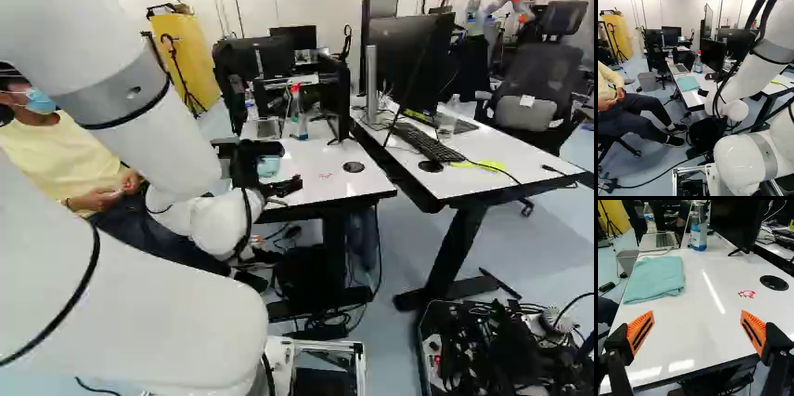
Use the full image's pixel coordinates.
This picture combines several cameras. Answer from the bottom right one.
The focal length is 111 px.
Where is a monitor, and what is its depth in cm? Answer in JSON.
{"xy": [739, 210], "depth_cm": 47.9}
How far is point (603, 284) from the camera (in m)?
1.644
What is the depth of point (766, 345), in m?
0.114
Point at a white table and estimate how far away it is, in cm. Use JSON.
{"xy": [695, 343], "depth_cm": 22.0}
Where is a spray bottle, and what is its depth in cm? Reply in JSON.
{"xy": [699, 224], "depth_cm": 53.4}
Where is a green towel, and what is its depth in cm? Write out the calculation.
Position in the image: (656, 278)
Endpoints: (628, 282), (684, 274)
Apparent span = sqrt((684 - 628)**2 + (282 - 274)**2) = 57 px
Physical span ~ 19.4 cm
Distance = focal length * physical span / apparent span = 111 * 19.4 / 57 = 37.8 cm
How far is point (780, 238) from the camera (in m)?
0.665
